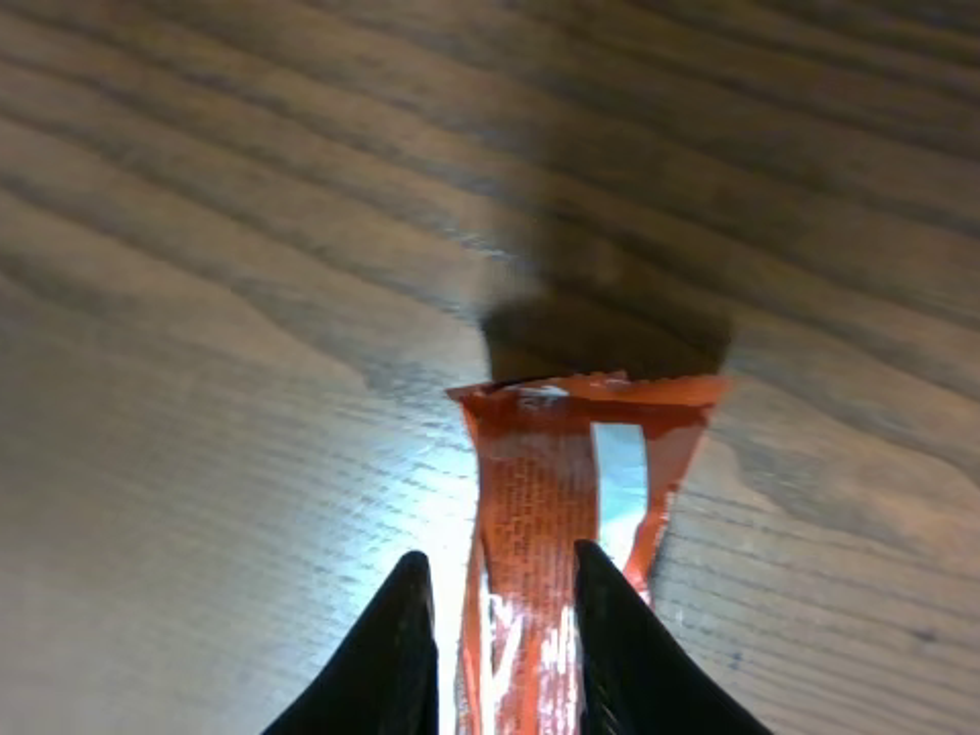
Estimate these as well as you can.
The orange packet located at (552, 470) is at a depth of 112 mm.
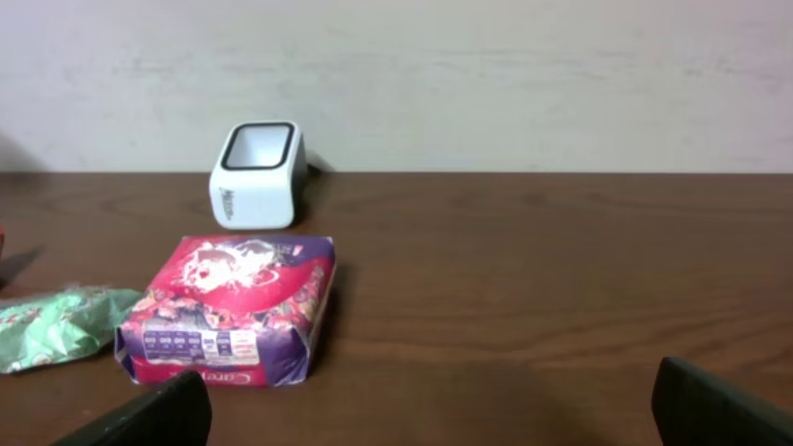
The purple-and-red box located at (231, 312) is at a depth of 284 mm.
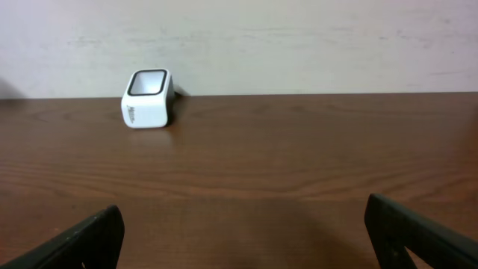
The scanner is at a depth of 458 mm.
